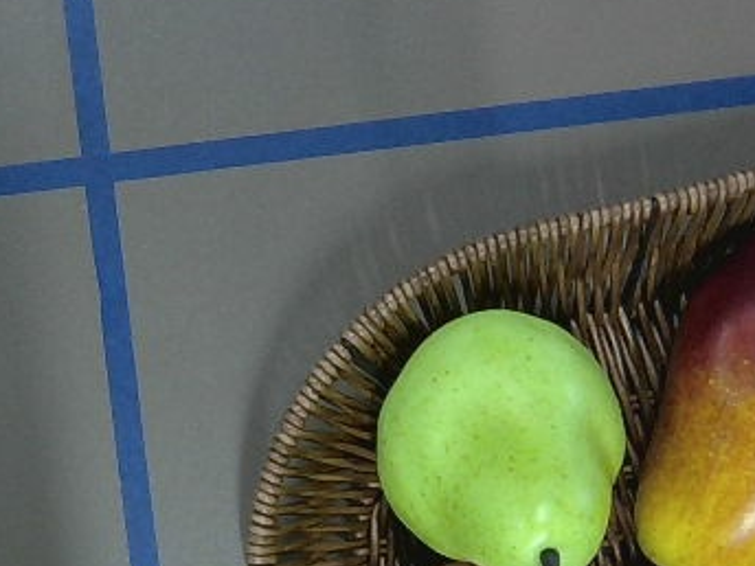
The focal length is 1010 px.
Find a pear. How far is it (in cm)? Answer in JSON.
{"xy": [501, 424], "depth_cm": 27.7}
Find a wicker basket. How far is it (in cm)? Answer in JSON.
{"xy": [330, 556], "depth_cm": 34.1}
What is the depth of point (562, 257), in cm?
31.9
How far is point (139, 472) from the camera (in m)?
0.355
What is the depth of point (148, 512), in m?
0.356
